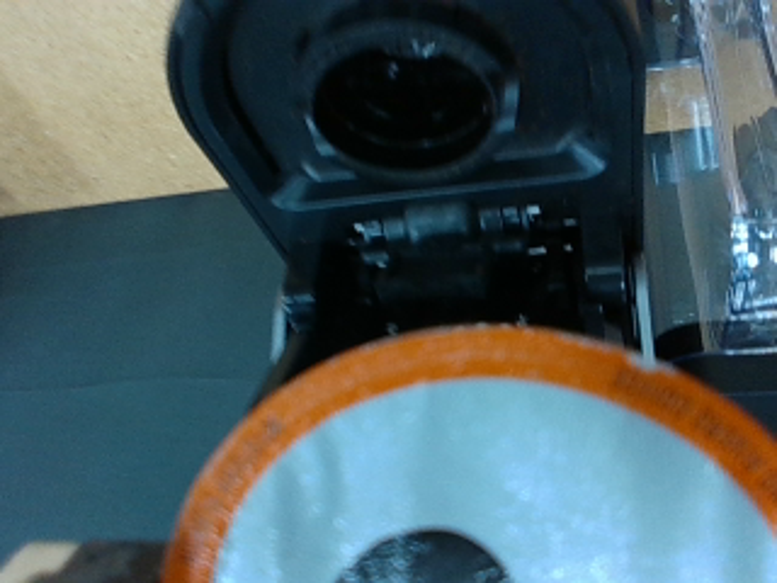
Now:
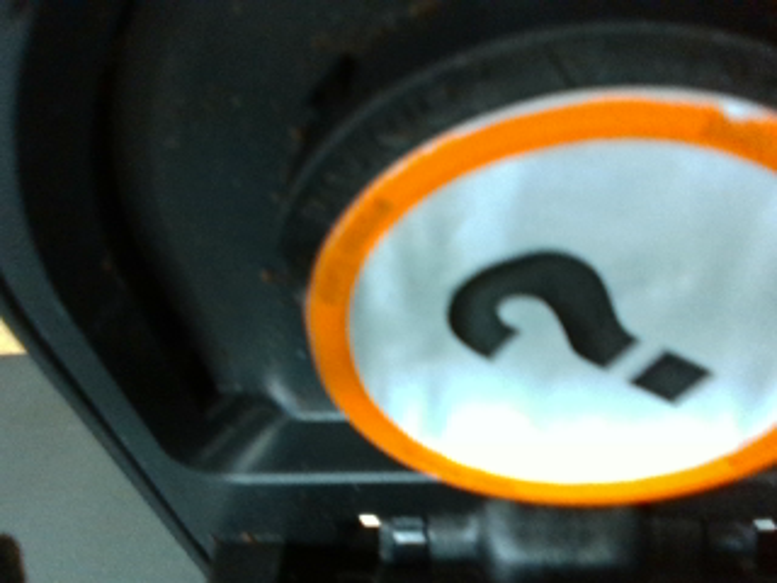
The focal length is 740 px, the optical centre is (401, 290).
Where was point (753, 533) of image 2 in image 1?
[526, 214]
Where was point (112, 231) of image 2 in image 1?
[231, 101]
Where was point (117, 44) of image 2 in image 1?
[228, 35]
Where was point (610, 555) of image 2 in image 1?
[458, 226]
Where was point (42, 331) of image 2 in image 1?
[209, 143]
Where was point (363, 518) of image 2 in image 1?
[355, 226]
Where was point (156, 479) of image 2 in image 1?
[260, 211]
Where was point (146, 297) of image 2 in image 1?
[246, 127]
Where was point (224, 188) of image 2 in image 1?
[270, 79]
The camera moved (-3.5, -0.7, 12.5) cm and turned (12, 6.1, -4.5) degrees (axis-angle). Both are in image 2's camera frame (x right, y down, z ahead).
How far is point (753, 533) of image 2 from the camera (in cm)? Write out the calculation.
Match in image 1: (526, 214)
Lens distortion: small
Corrected for the turn = (526, 214) rotated by (-12, -6.1, 4.5) degrees = (445, 376)
Shift in x = 445 - 753 = -308 px
Pixels from centre = 445 - 401 = 44 px
Depth = (focal length * move right - pixels from centre * move ahead) / shift = (740 * (-3.5) - 44 * 12.5) / (-308) = (-2590 - 550) / (-308) = -3140 / (-308) = 10.2 cm
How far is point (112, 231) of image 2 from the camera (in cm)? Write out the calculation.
Match in image 1: (231, 101)
Lens distortion: small
Corrected for the turn = (231, 101) rotated by (-12, -6.1, 4.5) degrees = (162, 241)
Shift in x = 162 - 112 = 50 px
Pixels from centre = 162 - 401 = -239 px
Depth = (focal length * move right - pixels from centre * move ahead) / shift = (740 * (-3.5) - (-239) * 12.5) / 50 = (-2590 - (-2987.5)) / 50 = 397.5 / 50 = 8.0 cm
